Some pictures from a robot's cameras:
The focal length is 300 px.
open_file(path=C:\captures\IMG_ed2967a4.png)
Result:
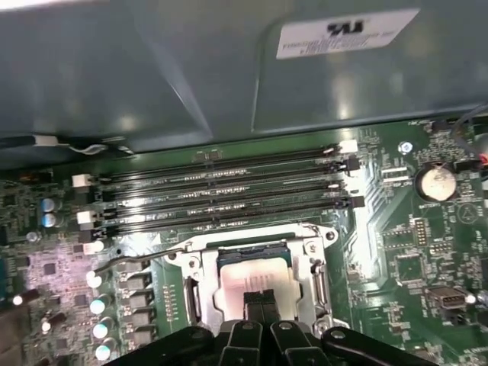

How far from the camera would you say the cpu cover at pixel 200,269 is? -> 17.5 centimetres
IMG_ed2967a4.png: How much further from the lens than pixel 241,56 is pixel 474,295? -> 10.1 centimetres
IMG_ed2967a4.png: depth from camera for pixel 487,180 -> 19.4 centimetres
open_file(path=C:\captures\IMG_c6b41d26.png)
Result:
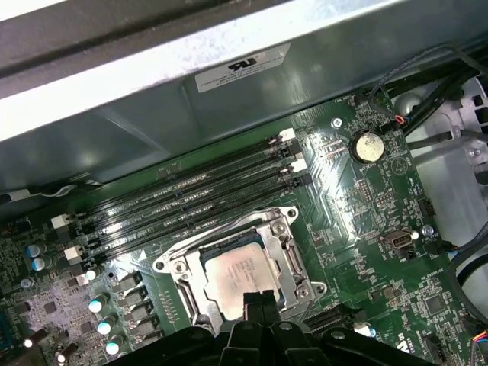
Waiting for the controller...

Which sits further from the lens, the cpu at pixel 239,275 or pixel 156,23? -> the cpu at pixel 239,275
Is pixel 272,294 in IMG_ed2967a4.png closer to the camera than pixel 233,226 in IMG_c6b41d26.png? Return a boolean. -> true
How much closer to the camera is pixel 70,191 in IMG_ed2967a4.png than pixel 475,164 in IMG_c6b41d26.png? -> 5.0 centimetres
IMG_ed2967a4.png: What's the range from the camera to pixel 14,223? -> 18.0 centimetres
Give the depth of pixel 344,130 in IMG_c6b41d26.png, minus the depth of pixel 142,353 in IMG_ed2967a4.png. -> 11.8 centimetres
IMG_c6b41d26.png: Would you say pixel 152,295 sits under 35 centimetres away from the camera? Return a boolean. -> true
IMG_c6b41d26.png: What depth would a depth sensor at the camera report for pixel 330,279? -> 20.8 centimetres
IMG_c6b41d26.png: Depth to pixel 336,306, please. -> 20.7 centimetres
